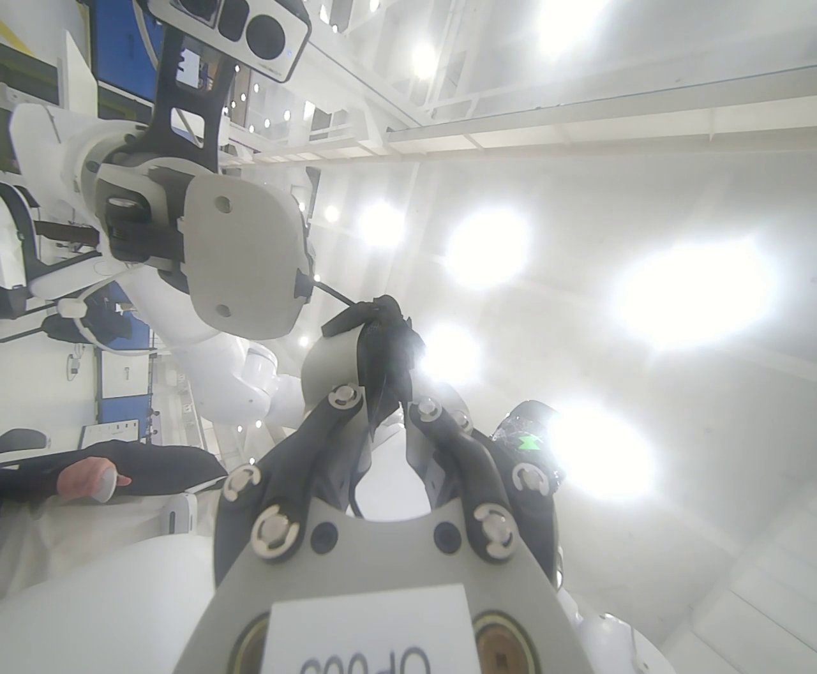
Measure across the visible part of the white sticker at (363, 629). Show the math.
Actual size ≈ 3.5 cm
Edge pixels: (269, 629), (472, 629)
Size in the image = 472 - 269 = 203 px
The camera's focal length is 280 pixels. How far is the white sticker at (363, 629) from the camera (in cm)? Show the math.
Depth = focal length · actual size / size in the image = 280 · 3.5 / 203 = 4.8 cm
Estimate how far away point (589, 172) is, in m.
3.912
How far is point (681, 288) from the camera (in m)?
3.454
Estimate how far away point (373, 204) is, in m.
5.760
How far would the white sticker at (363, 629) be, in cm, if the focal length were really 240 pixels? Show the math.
Depth = focal length · actual size / size in the image = 240 · 3.5 / 203 = 4.1 cm
